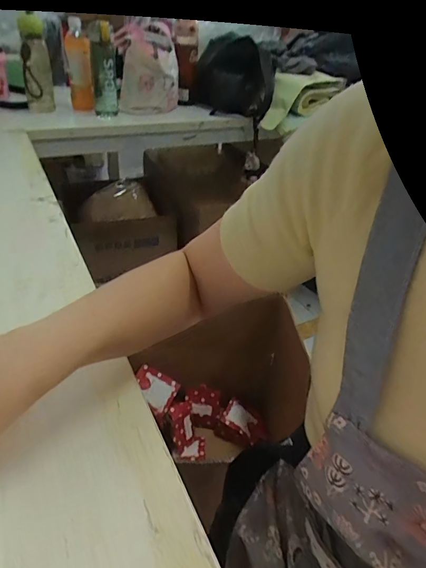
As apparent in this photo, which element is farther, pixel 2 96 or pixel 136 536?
pixel 2 96

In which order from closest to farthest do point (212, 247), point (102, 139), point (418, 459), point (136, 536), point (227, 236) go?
point (418, 459) < point (136, 536) < point (227, 236) < point (212, 247) < point (102, 139)

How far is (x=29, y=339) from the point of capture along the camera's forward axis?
11.22 inches

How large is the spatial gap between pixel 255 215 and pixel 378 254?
0.111 m

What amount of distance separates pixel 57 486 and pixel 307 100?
1225mm

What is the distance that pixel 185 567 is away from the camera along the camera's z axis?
0.860ft

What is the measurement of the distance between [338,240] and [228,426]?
37.43 inches

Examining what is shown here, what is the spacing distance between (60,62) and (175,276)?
1.007m

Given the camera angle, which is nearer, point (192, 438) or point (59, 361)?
point (59, 361)

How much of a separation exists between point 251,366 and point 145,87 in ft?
2.668

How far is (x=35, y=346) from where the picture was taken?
284 mm

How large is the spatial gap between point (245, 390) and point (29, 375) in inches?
37.03

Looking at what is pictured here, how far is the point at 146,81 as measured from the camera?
1.068m

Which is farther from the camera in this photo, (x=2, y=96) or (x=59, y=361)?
(x=2, y=96)

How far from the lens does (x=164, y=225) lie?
1466 millimetres

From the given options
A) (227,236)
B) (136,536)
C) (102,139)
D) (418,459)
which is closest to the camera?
(418,459)

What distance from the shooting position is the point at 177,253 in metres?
0.413

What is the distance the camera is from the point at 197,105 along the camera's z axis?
1.210 metres

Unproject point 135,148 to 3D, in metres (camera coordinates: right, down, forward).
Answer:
(-0.208, -0.366, 1.098)

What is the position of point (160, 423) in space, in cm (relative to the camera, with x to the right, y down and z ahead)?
(-13.7, 36.1, 105.6)

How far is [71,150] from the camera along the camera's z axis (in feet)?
3.411

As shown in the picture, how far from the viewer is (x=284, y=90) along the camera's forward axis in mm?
1195

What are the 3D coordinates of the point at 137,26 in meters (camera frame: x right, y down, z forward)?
(-0.231, -0.792, 1.252)
